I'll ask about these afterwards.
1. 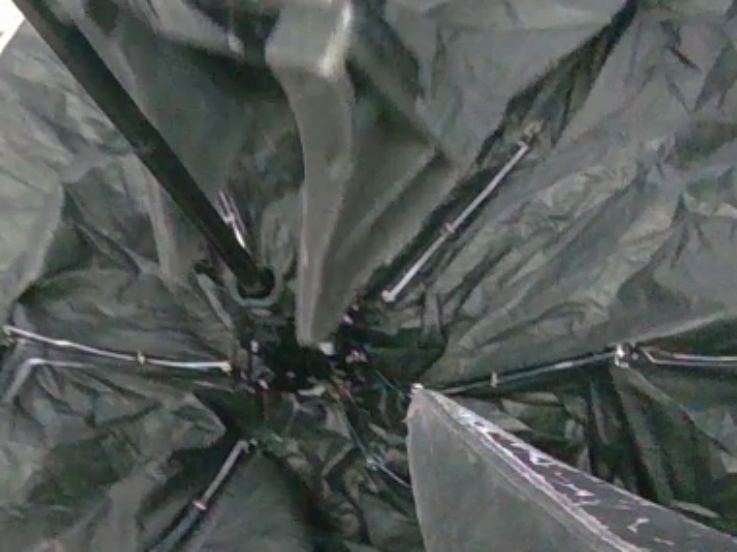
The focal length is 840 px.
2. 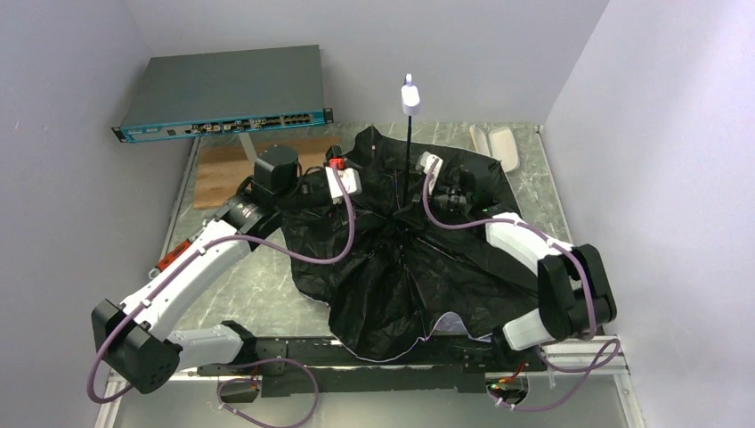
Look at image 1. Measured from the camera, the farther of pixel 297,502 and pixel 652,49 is pixel 652,49.
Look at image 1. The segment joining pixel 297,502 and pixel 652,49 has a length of 0.317 m.
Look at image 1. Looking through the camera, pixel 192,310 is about 0.489 m away.
